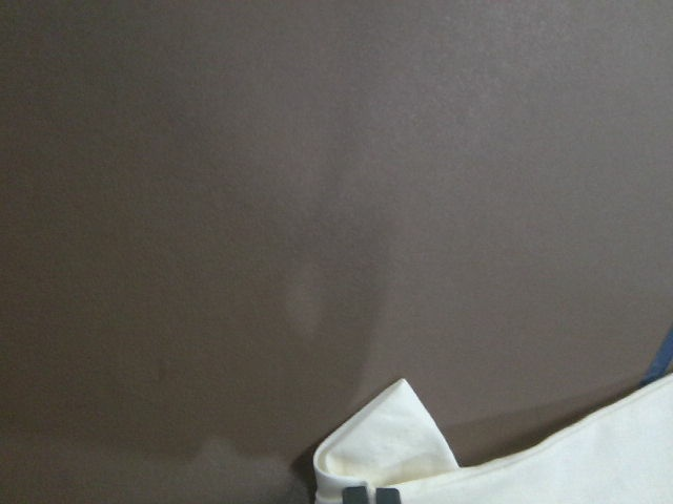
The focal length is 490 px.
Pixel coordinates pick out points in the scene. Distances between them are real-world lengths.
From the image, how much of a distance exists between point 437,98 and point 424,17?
0.027 metres

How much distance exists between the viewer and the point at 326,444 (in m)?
0.177

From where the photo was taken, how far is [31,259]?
14.0cm

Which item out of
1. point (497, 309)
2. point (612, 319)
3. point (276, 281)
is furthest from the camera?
point (612, 319)

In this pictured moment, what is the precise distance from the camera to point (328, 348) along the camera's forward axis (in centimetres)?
17.2

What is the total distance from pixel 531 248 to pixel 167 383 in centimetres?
14.0

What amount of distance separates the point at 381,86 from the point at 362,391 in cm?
10.7

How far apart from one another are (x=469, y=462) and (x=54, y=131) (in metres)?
0.187

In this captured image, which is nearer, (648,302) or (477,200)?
(477,200)

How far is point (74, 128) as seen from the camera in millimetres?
138

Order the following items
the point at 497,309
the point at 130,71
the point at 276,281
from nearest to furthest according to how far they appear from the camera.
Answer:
the point at 130,71
the point at 276,281
the point at 497,309

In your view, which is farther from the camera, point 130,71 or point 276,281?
point 276,281

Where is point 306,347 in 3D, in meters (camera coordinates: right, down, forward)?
(-0.011, 0.032, 0.169)

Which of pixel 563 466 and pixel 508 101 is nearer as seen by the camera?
pixel 508 101

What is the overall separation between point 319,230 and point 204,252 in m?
0.037

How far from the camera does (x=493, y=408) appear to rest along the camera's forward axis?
0.194 meters

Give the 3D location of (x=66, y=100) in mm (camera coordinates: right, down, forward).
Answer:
(-75, -43, 136)

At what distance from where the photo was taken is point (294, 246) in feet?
0.526

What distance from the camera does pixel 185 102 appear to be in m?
0.145

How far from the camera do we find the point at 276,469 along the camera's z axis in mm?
173

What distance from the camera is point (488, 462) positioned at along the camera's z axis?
0.650 ft

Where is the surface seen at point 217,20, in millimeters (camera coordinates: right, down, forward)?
(-36, -70, 145)

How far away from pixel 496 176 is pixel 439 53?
0.160 ft
